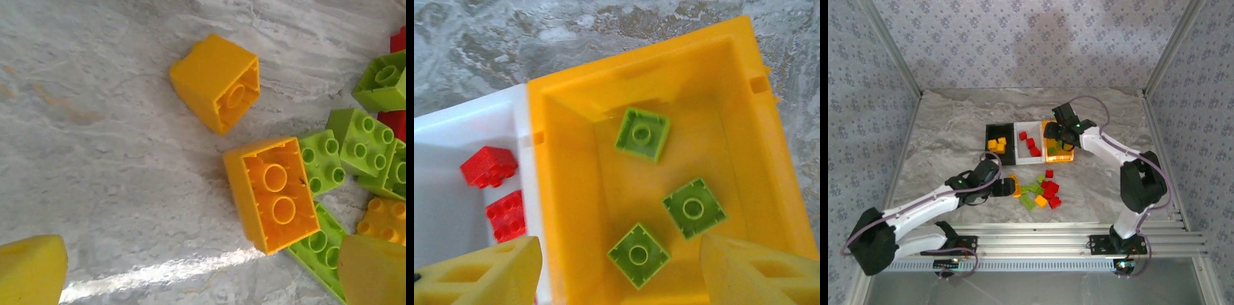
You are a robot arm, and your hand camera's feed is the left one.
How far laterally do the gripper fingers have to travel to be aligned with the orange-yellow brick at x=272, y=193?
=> Right: 3.4 centimetres
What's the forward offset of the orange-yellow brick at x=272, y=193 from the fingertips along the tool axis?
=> 6.1 centimetres
